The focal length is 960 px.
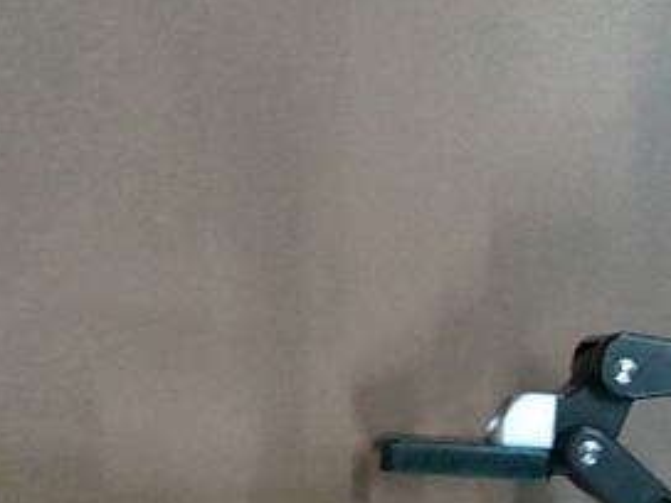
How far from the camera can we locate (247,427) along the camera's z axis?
0.214m

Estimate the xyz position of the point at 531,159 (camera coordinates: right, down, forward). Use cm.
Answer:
(5.1, -2.3, 26.2)

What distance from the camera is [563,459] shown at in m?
0.202

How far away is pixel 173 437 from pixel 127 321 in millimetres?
28

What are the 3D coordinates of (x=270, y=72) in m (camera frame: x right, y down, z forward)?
(-0.015, -0.039, 0.219)

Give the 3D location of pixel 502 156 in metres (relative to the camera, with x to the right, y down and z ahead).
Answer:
(0.042, -0.024, 0.256)

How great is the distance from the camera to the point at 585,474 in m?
0.201

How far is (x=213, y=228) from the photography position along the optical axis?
210mm

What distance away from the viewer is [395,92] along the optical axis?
0.238 m

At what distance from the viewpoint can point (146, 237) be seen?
0.661 feet

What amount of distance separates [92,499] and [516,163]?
0.456 feet

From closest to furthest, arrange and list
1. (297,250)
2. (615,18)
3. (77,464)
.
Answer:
(77,464)
(297,250)
(615,18)

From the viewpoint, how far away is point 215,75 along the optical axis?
8.33 inches

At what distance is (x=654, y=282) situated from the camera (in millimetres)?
288

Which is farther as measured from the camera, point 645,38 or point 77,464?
point 645,38

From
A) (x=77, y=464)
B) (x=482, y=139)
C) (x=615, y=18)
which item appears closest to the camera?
(x=77, y=464)

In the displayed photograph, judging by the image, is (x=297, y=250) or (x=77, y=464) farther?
(x=297, y=250)

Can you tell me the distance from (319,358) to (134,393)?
0.153 feet

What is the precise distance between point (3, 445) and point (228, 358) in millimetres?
53

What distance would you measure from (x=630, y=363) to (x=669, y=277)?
98 millimetres

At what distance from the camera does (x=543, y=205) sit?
0.264m

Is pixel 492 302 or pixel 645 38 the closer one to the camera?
pixel 492 302
